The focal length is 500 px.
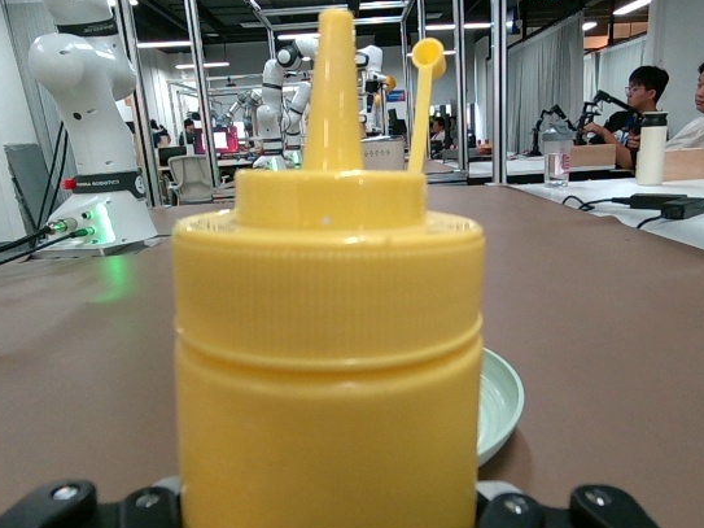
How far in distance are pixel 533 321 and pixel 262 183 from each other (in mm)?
450

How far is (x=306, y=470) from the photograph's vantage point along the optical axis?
8.1 cm

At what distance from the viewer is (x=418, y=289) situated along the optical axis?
8.1 centimetres

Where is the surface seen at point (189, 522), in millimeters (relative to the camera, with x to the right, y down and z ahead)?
(-31, 50, 97)

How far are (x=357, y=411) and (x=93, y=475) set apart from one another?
0.969 feet

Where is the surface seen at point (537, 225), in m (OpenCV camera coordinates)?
(0.358, -0.075, 0.951)

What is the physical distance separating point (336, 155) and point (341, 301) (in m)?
0.032

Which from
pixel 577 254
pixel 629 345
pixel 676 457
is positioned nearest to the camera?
pixel 676 457

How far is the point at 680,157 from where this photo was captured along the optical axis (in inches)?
59.44

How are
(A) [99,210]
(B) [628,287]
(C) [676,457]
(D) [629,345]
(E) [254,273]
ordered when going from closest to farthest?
1. (E) [254,273]
2. (C) [676,457]
3. (D) [629,345]
4. (B) [628,287]
5. (A) [99,210]

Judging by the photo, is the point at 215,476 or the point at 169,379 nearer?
the point at 215,476

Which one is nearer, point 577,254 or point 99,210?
point 577,254

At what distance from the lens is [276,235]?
80 millimetres

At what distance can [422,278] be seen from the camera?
81 millimetres

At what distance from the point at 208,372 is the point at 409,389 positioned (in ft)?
0.109

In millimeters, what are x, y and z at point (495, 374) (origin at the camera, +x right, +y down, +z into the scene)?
(101, 77, 346)

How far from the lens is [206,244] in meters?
0.081

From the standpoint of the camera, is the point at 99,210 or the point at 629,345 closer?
the point at 629,345

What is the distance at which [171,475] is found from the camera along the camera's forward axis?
0.984 ft

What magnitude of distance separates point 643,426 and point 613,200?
3.190 feet

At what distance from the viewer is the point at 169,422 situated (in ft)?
1.183

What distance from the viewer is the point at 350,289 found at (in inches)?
3.05

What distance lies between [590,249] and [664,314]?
285mm
